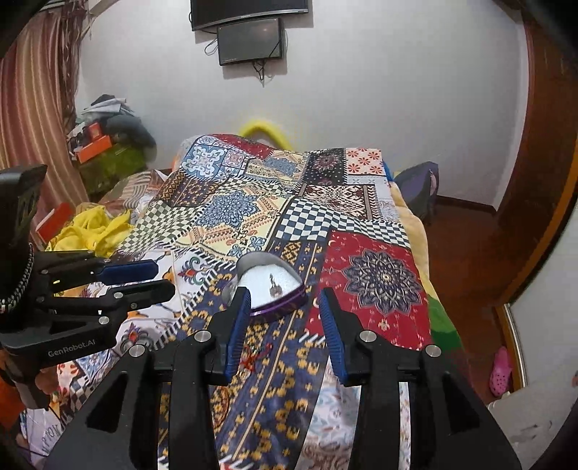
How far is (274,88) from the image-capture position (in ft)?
3.836

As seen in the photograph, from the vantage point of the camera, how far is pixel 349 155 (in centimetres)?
71.2

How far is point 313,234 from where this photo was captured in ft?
1.213

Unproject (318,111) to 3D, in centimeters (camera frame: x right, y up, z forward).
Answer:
(22.5, 80.0, 123.1)

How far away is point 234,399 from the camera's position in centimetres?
17.7

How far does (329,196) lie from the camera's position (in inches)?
24.20

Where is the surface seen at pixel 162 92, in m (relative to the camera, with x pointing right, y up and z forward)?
(-0.886, 1.087, 1.207)

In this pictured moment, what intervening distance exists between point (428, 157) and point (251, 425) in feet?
5.599

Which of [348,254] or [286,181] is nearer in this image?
[348,254]

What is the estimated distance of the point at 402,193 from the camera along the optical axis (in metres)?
1.229

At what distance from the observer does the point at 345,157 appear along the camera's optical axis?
710mm

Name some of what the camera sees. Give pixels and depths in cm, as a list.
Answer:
- box (269, 287): 27.6 cm

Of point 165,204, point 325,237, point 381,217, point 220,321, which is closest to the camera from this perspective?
point 220,321

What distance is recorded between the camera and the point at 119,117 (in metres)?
1.156

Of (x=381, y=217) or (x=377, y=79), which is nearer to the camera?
(x=381, y=217)

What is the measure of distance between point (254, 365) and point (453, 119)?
68.04 inches

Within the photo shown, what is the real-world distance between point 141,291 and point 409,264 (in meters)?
0.353

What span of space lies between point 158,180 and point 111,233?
522mm
